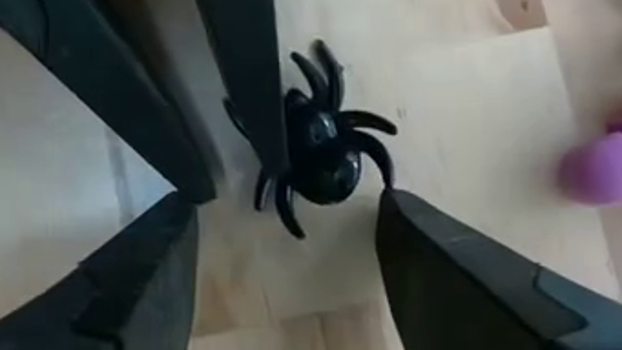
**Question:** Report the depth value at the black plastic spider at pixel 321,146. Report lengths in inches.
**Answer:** 4.3 in

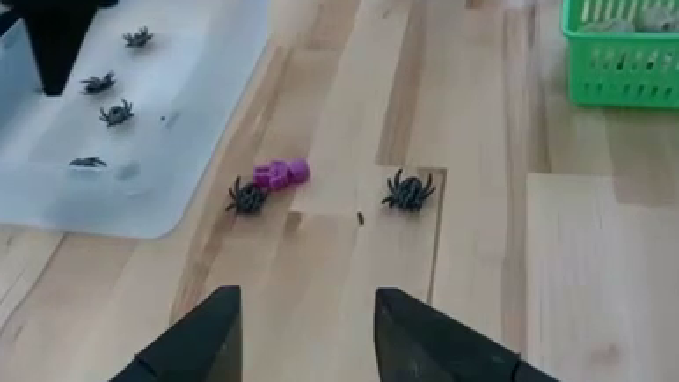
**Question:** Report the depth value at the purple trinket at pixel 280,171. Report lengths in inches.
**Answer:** 13.8 in

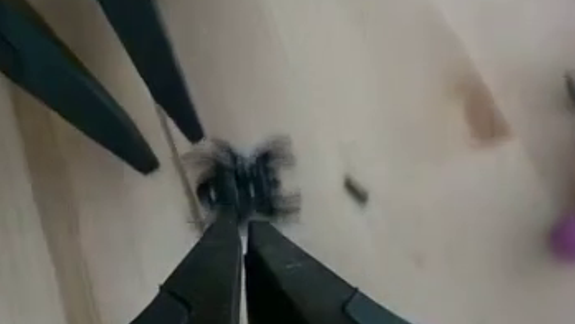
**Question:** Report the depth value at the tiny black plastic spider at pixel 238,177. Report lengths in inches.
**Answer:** 6.0 in

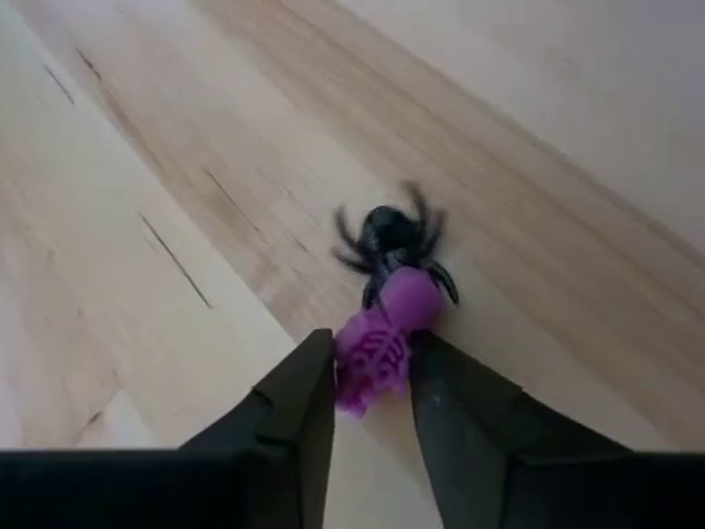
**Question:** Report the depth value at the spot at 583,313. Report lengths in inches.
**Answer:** 4.1 in

